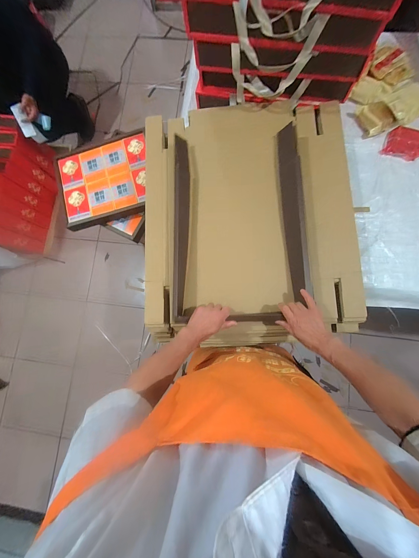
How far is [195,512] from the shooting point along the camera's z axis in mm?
163

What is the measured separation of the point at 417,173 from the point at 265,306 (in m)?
0.691

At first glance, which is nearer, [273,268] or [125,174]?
[273,268]

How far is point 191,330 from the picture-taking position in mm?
503

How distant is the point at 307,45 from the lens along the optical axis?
1.730ft

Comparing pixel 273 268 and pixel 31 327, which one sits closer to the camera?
pixel 273 268

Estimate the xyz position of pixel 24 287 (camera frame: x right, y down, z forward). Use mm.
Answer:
(-1295, 56, 1560)

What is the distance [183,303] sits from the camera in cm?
61.2

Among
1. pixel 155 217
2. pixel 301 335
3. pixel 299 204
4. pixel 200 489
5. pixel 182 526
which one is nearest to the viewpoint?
pixel 182 526

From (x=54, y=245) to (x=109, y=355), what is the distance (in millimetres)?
853

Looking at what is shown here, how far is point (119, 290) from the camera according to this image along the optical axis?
4.965ft

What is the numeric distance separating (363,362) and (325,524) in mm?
325

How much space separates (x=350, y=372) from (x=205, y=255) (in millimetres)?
443

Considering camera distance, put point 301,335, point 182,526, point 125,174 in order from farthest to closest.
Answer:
point 125,174
point 301,335
point 182,526

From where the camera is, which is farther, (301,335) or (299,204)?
(299,204)

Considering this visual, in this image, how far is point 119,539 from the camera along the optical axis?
0.487 feet

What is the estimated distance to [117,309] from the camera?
1.519 metres

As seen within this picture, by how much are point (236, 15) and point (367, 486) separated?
0.832 m

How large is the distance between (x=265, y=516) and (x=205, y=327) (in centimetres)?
37.8

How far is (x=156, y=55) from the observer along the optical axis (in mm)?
1763

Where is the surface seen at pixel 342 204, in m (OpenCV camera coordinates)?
(0.372, -0.209, 0.623)

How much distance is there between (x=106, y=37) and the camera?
5.859ft

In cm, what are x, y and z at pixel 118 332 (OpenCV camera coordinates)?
(-62.0, 36.2, 151.1)
